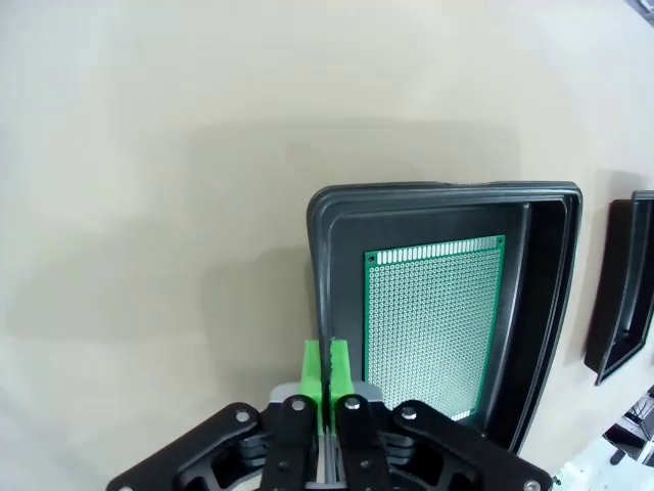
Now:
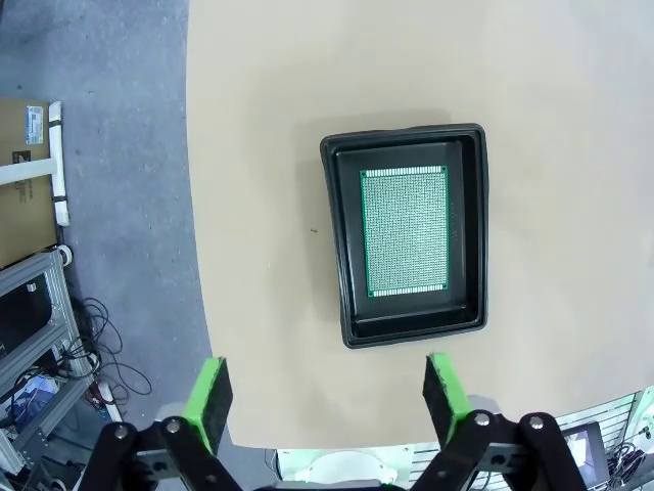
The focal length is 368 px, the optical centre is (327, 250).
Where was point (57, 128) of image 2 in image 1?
out of view
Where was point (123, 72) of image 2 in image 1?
out of view
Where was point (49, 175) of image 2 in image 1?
out of view
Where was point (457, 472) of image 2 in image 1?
on the gripper
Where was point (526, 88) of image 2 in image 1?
[278, 162]
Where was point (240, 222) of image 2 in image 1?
out of view
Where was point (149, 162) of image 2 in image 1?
out of view
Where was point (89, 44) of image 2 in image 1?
out of view
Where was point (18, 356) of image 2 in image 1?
out of view
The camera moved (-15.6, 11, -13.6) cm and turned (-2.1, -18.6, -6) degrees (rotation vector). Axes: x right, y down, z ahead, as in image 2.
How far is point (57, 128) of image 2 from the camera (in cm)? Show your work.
Match in image 1: out of view, so can't triangulate
Depth by eye ≈ 106.7 cm
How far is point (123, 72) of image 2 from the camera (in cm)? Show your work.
Match in image 1: out of view, so can't triangulate
Depth by eye ≈ 105.3 cm
